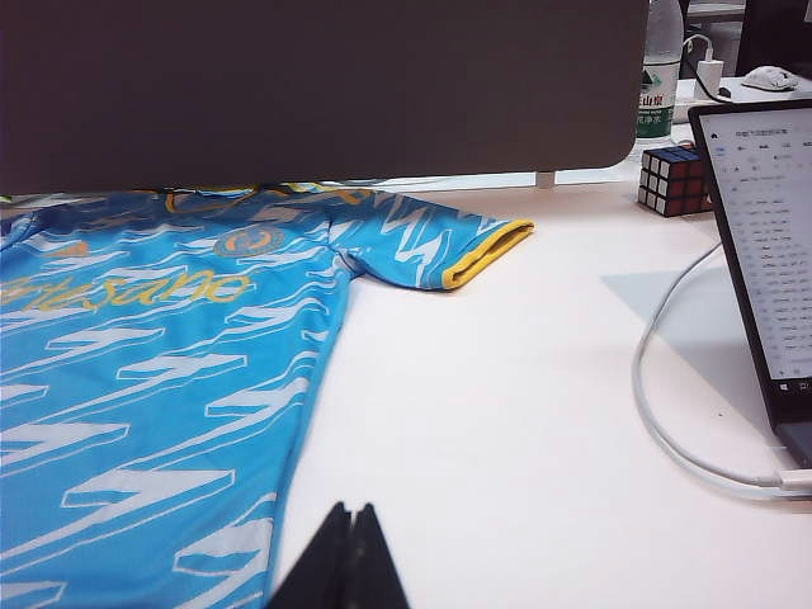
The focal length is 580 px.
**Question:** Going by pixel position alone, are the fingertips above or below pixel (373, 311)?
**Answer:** Below.

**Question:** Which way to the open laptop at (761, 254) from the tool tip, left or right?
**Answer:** Right.

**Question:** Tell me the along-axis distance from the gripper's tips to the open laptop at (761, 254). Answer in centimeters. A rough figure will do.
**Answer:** 26 centimeters.

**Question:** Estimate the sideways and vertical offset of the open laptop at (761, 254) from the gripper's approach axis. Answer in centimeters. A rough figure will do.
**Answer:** Right by 22 centimeters, down by 8 centimeters.

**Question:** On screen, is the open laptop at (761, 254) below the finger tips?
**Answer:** No.

